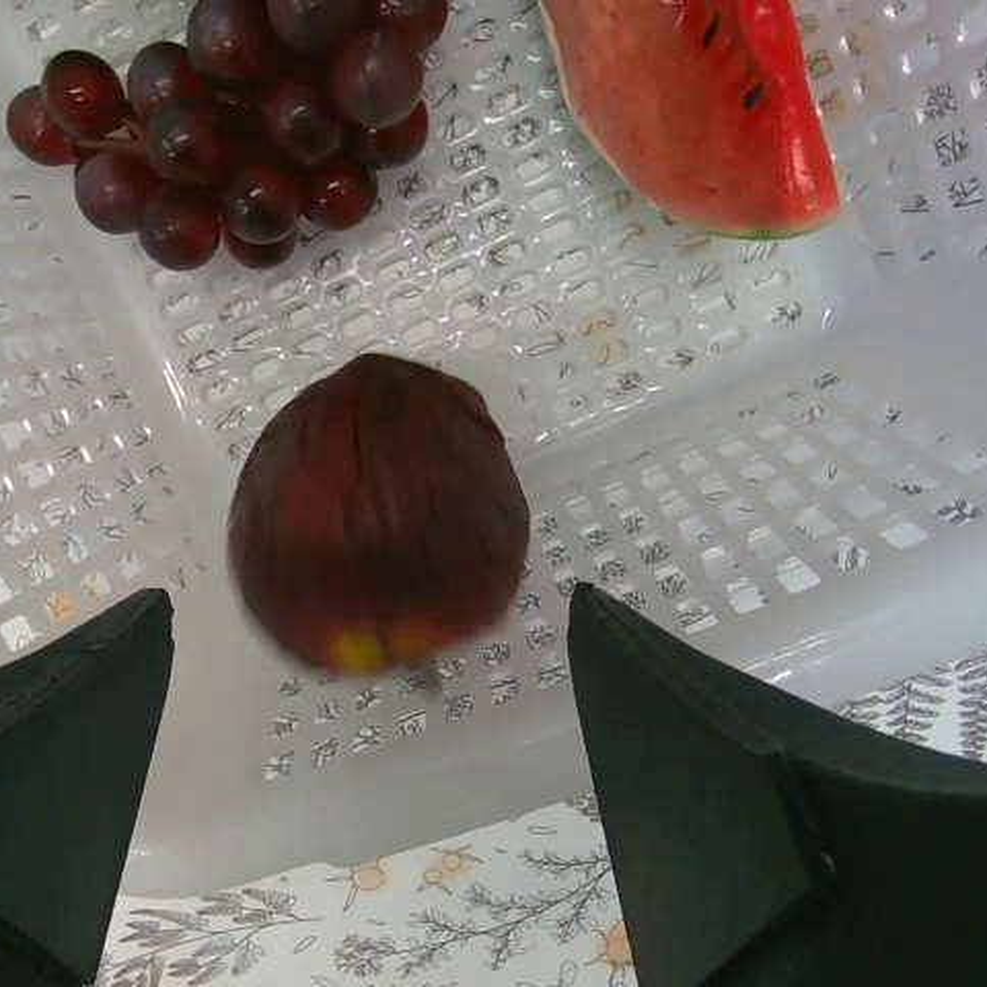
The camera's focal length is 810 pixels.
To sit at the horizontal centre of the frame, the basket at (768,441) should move left.
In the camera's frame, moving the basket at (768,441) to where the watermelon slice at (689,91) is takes 0.032 m left, 0.071 m up and 0.033 m back.
